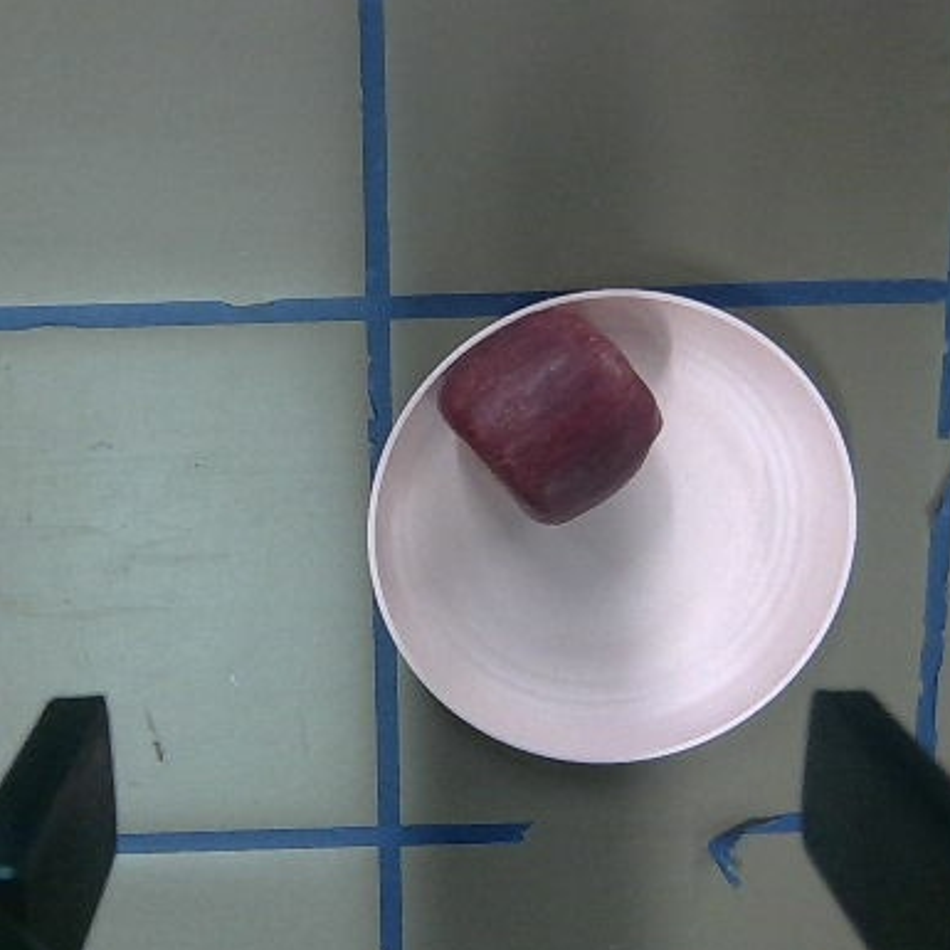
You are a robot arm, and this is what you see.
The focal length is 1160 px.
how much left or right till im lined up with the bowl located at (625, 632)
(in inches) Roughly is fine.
Probably 4 in right.
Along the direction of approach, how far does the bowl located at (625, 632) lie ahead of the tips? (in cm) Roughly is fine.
I'd say 32 cm.
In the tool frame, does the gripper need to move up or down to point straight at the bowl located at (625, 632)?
Move down.
